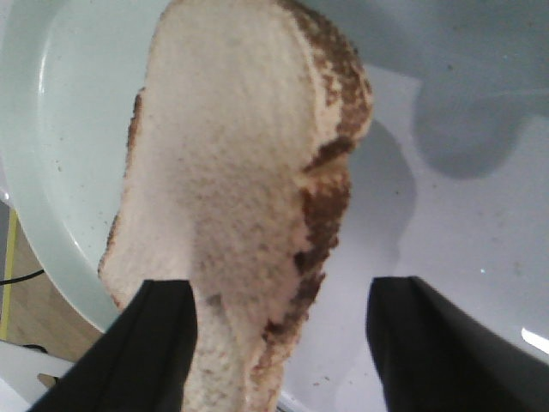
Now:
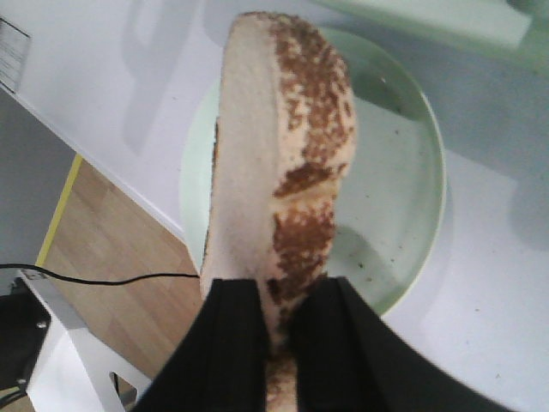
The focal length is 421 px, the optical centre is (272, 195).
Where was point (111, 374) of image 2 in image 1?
[40, 376]
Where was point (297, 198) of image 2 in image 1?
moved
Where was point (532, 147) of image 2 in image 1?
[444, 17]
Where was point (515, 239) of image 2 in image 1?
[435, 169]
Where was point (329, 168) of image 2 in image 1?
moved
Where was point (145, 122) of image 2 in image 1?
out of view
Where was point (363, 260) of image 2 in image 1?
hidden
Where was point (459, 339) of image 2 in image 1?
hidden
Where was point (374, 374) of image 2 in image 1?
on the gripper
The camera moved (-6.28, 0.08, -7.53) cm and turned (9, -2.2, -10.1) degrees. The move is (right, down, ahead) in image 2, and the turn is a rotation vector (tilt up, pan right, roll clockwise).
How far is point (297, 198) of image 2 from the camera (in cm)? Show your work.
In image 1: it moved, so can't triangulate
Depth ≈ 10.1 cm
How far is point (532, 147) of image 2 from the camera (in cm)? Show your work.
In image 1: (444, 17)
Lens distortion: small
Without the rotation = (444, 17) rotated by (-9, 2.2, 10.1) degrees = (477, 121)
Parallax in x = 477 - 532 = -55 px
Pixels from centre = 477 - 272 = 205 px
Depth = (focal length × move right - pixels from centre × move ahead) / parallax = (421 × (-6.28) - 205 × (-7.53)) / (-55) = (-2643.88 - (-1543.65)) / (-55) = -1100.23 / (-55) = 20.0 cm
